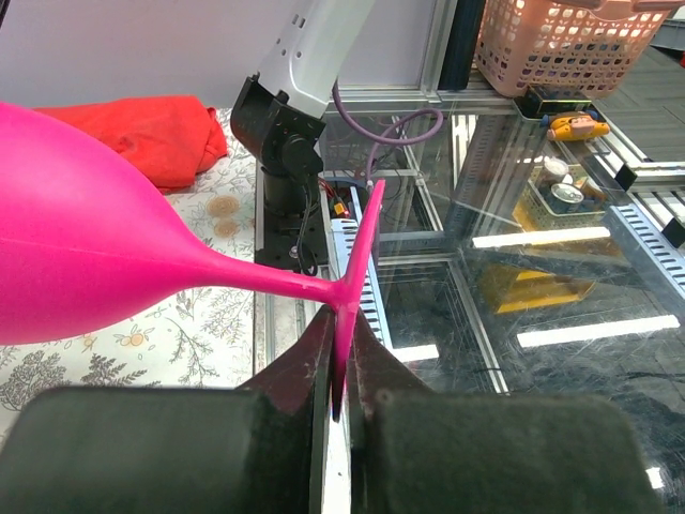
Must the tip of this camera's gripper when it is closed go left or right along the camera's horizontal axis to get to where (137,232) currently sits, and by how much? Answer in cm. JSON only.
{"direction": "left", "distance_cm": 5.7}

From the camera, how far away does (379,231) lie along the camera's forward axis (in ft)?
1.64

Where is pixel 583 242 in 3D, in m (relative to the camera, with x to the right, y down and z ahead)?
(0.294, -0.025, 0.507)

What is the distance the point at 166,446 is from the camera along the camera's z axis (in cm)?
3.2

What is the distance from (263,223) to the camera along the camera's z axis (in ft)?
1.59

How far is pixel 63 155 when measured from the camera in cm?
11.7

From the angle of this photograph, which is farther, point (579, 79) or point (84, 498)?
point (579, 79)

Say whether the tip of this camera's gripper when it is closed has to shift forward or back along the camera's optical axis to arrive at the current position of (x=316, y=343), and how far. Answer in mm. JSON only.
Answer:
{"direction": "back", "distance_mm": 44}

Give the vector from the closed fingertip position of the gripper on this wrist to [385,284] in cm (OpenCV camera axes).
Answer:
(4.8, 0.4, 29.8)

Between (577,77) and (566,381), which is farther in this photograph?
(577,77)

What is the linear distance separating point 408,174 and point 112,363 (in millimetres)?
420

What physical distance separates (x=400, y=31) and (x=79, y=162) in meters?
0.68

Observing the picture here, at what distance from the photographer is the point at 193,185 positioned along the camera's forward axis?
0.54m

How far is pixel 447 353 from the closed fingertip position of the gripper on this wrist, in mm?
276

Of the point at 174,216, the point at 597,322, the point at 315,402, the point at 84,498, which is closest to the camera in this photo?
the point at 84,498

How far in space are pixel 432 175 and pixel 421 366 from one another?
0.978 ft

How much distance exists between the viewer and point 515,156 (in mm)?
623

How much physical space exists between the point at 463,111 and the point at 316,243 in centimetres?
40.7

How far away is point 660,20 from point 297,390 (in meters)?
0.87

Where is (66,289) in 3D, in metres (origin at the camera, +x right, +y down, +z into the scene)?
(-0.077, 0.007, 0.114)

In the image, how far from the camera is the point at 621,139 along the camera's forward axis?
67.2 cm

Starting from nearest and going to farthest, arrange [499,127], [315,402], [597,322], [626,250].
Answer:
[315,402], [597,322], [626,250], [499,127]

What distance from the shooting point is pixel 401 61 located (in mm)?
713

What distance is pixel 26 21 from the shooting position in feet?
1.94

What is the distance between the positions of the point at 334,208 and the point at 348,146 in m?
0.14

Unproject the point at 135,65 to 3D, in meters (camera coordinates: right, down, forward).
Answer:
(-0.335, -0.314, 0.657)

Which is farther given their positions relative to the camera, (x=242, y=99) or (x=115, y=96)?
(x=115, y=96)
